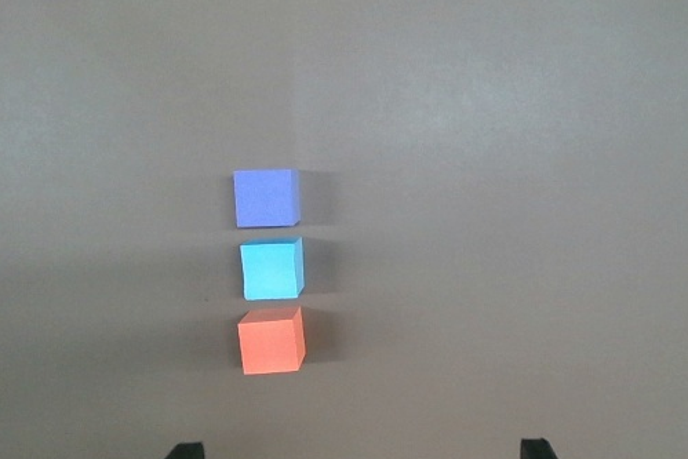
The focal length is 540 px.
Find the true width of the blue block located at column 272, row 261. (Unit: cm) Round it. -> 6 cm
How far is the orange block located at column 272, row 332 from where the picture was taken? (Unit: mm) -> 593 mm
